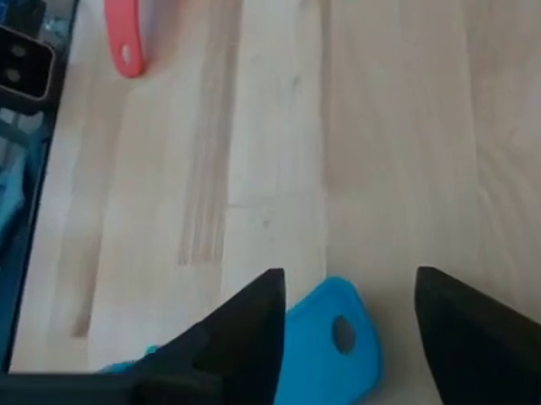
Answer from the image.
depth from camera for the spot at (237, 353)
[centimeters] Answer in a sentence.

Along the camera's viewing axis, the spot at (237, 353) is 6.5 cm out.

Give me the direct distance from the spot at (244, 377) to the spot at (510, 354). [centimeters] Reply in plain English.

Straight-line distance, the spot at (244, 377) to the spot at (510, 354): 4.0 cm.

Which of these two is further from the camera: the spot at (437, 284), the spot at (510, 354)? Answer in a sentence.

When the spot at (437, 284) and the spot at (510, 354) are compared by camera distance, the farther is the spot at (437, 284).

